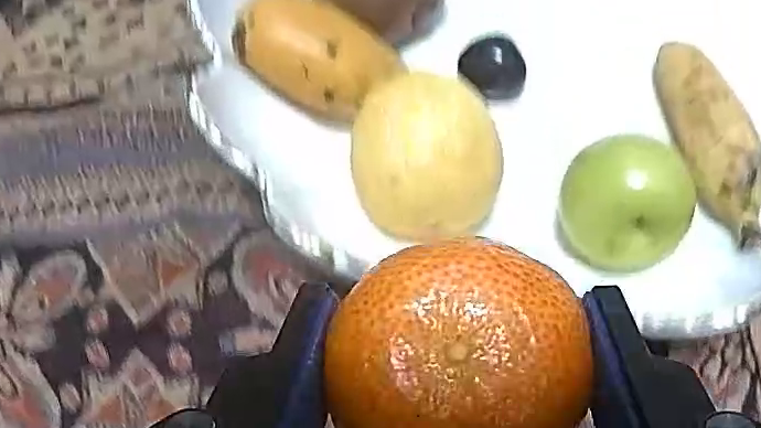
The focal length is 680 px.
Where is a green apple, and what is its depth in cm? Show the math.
Position in the image: (628, 203)
Edge pixels: (626, 134), (626, 276)
Size in pixels = 276 - 134 = 142 px
Actual size ~ 4.9 cm
Distance from the camera = focal length * actual size / size in pixels = 680 * 4.9 / 142 = 23.5 cm
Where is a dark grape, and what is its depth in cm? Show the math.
Position in the image: (492, 67)
Edge pixels: (469, 45), (523, 89)
Size in pixels = sqrt((523 - 469)**2 + (89 - 45)**2) = 70 px
Actual size ~ 2.9 cm
Distance from the camera = focal length * actual size / size in pixels = 680 * 2.9 / 70 = 28.2 cm
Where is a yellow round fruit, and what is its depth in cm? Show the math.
Position in the image: (426, 156)
Edge pixels: (350, 154), (503, 154)
Size in pixels = 503 - 350 = 153 px
Actual size ~ 5.2 cm
Distance from the camera = focal length * actual size / size in pixels = 680 * 5.2 / 153 = 23.1 cm
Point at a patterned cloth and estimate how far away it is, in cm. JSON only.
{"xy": [49, 264], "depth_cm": 24.2}
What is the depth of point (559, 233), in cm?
25.2
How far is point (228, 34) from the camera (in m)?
0.25
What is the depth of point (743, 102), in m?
0.28
